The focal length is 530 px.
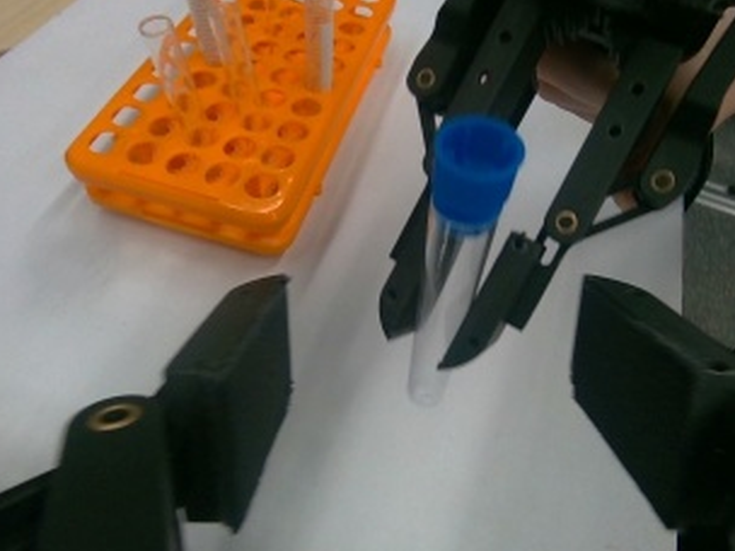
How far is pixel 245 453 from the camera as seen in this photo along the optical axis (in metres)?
0.073

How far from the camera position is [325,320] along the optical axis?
0.294 metres

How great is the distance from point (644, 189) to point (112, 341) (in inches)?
10.17

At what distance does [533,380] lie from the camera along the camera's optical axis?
0.931 ft

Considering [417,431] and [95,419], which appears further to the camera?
[417,431]

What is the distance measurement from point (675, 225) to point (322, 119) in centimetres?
24.8

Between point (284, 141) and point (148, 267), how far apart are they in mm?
105

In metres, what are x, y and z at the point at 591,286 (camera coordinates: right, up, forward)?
(0.041, -0.002, 0.095)

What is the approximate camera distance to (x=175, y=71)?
0.841ft

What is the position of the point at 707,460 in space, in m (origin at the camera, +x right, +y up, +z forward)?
(0.046, -0.025, 0.068)

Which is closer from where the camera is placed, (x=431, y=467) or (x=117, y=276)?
(x=431, y=467)

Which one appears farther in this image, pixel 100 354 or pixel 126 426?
pixel 100 354

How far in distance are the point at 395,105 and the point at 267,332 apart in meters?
0.342

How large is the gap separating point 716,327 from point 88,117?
123.9 centimetres

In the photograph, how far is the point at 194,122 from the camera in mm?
301

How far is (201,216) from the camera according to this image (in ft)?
0.918

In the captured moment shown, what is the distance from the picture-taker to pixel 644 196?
0.398 feet

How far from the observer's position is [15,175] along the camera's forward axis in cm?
33.2

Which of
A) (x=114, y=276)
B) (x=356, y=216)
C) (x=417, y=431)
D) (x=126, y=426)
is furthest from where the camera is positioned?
(x=356, y=216)

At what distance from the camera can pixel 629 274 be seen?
0.327 meters

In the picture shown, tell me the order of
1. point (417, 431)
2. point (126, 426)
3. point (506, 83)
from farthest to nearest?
1. point (417, 431)
2. point (506, 83)
3. point (126, 426)

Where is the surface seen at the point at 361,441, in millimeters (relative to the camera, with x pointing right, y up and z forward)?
(-3, -82, 259)

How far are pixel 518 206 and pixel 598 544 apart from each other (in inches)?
8.03
